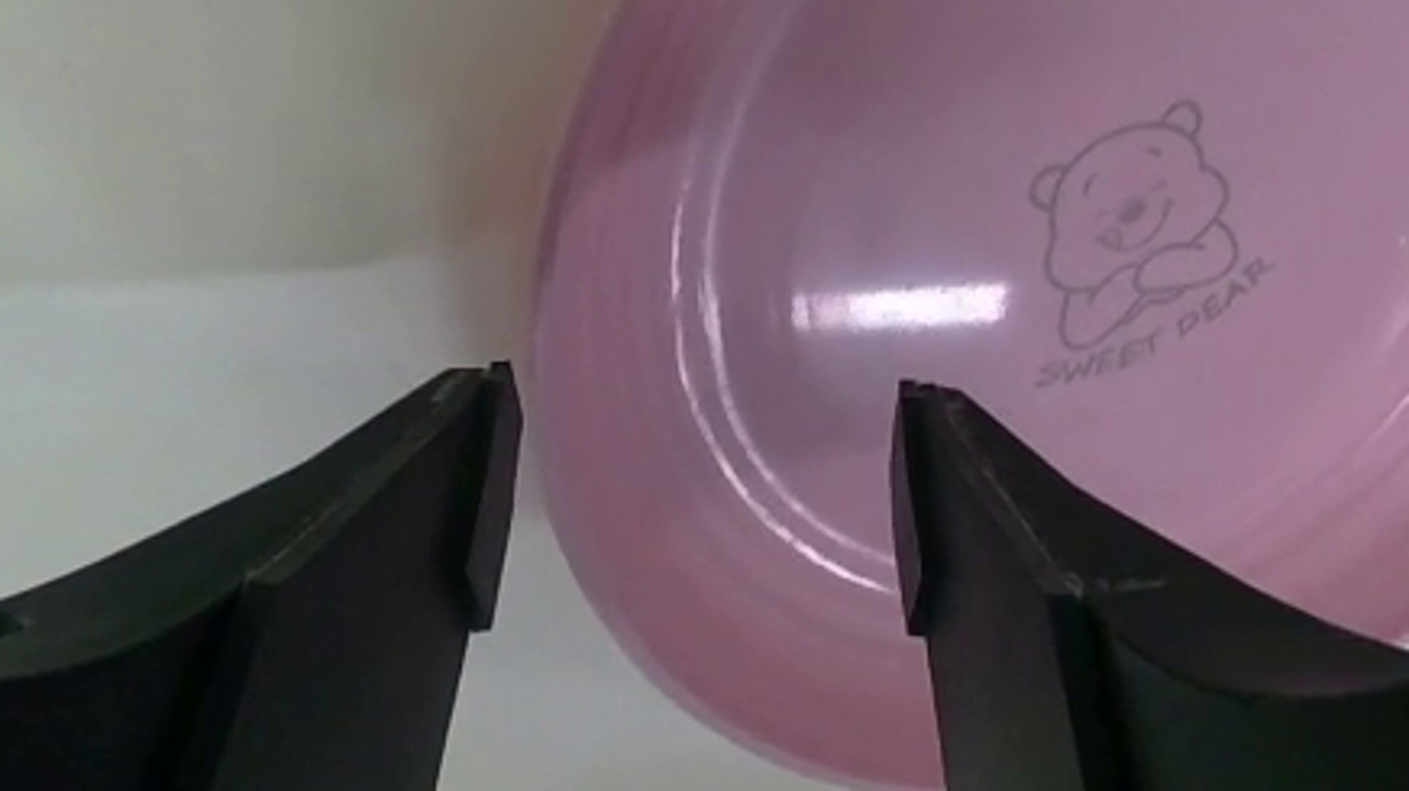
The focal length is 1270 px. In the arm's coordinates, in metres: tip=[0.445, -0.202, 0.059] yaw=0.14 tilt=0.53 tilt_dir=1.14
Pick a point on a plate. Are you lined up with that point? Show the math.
Plate: pixel (1216, 46)
Where the gripper would land: (646, 315)
Offset right in the image ≈ 0.082 m
Offset up in the image ≈ 0.032 m
Image right, in the arm's axes = (cos(yaw), sin(yaw)) = (cos(0.14), sin(0.14)) = (0.990, 0.140)
Image up, in the arm's axes = (-sin(yaw), cos(yaw)) = (-0.140, 0.990)
Move = offset right × image right + offset up × image up = 0.082 × (0.990, 0.140) + 0.032 × (-0.140, 0.990) = (0.077, 0.043) m
Target = tip + move = (0.445, -0.202) + (0.077, 0.043) = (0.522, -0.159) m
Length of the move = √(0.077² + 0.043²) = 0.088 m
Lined up (within 0.02 m)? 0.088 ≥ 0.02, so no
